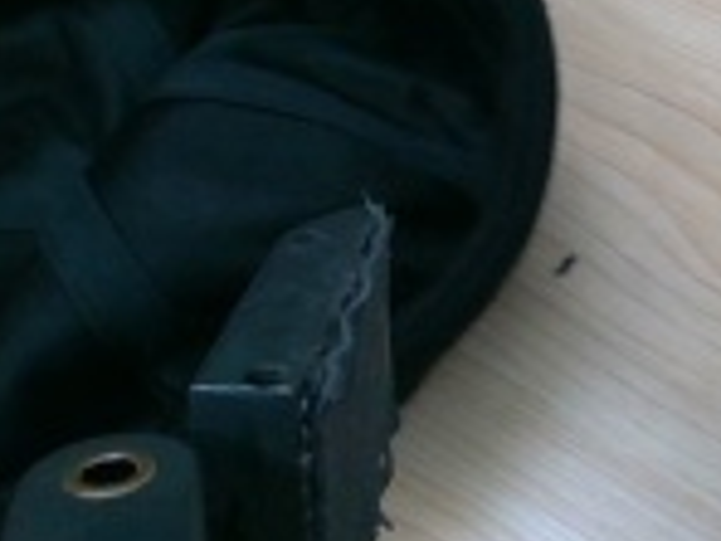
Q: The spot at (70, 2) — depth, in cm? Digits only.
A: 28.3
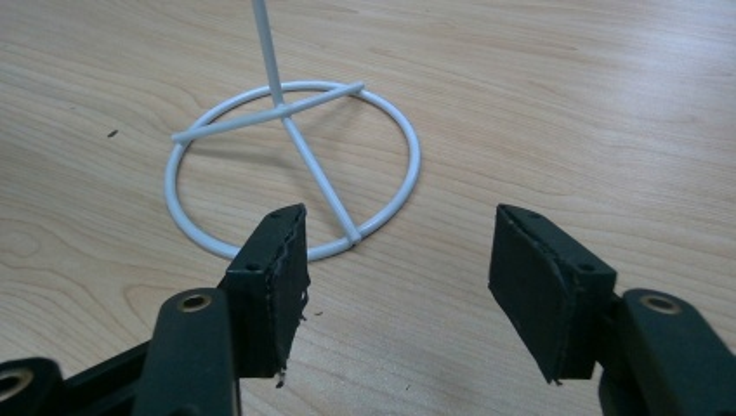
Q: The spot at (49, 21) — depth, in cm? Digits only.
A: 31.9
